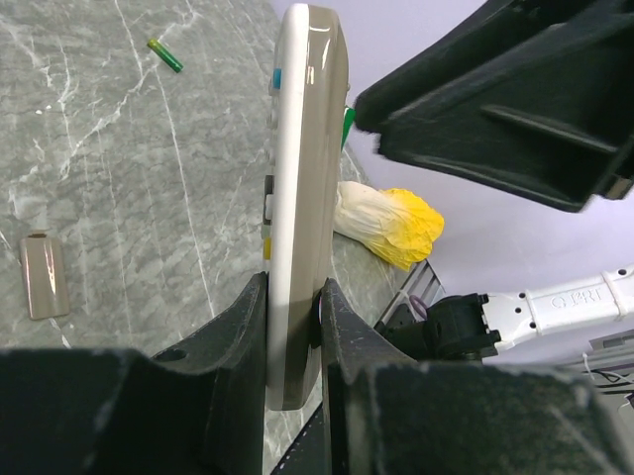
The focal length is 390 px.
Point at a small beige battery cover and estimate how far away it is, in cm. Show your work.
Position in the image: (41, 251)
Edge pixels: (37, 232), (50, 317)
Apparent span = sqrt((50 - 37)**2 + (317 - 232)**2) = 86 px
Actual span ~ 6.1 cm
Distance from the camera = focal length * actual span / apparent span = 390 * 6.1 / 86 = 27.7 cm
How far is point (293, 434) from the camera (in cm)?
37.3
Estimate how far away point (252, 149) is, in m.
0.509
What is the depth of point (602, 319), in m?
0.411
